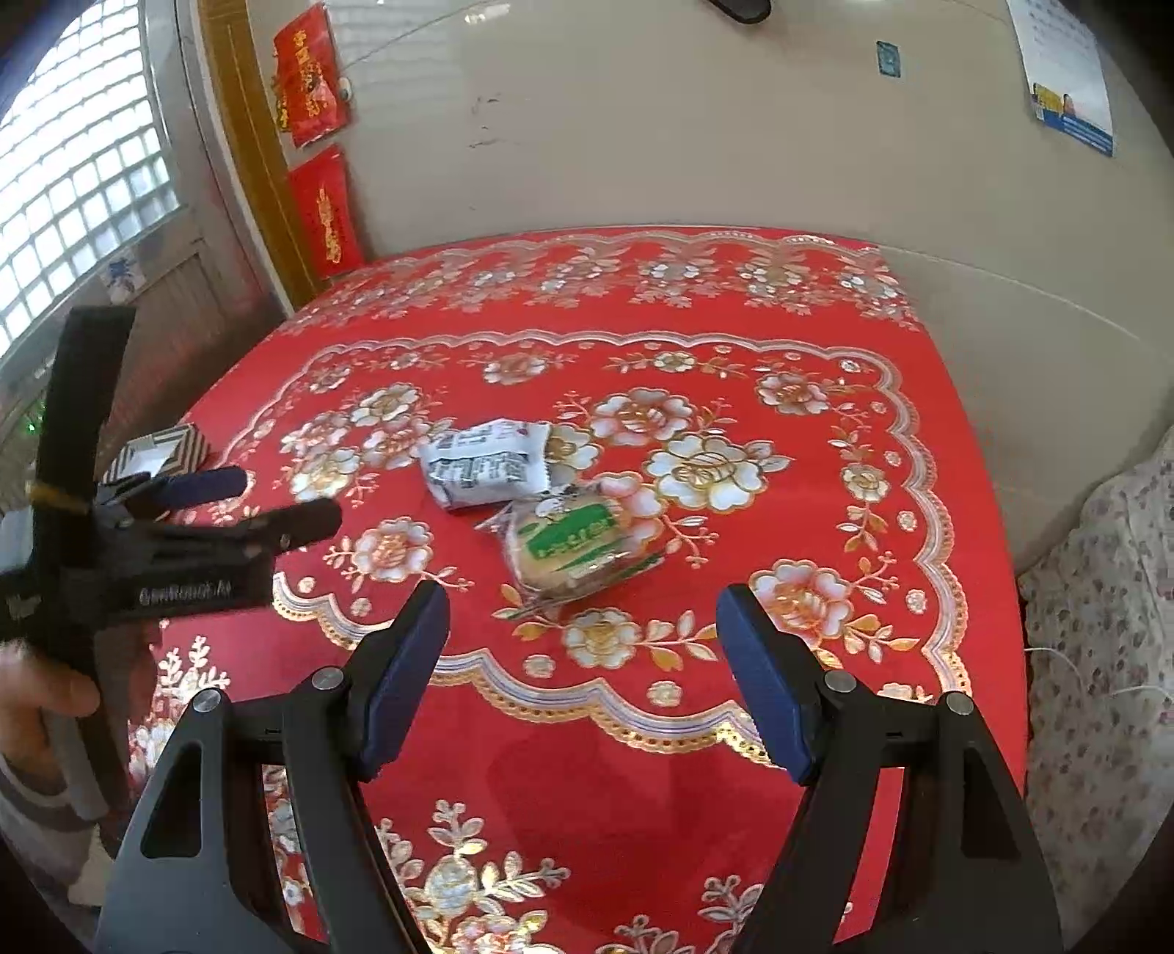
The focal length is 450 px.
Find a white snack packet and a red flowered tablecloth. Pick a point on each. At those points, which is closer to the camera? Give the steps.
White snack packet: pixel (486, 472), depth ≈ 22.3 cm
Red flowered tablecloth: pixel (734, 529), depth ≈ 20.1 cm
Comparison: 20.1 < 22.3
Closer to the camera: red flowered tablecloth
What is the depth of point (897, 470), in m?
0.202
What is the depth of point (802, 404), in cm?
25.1
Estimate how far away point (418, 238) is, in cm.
66.4
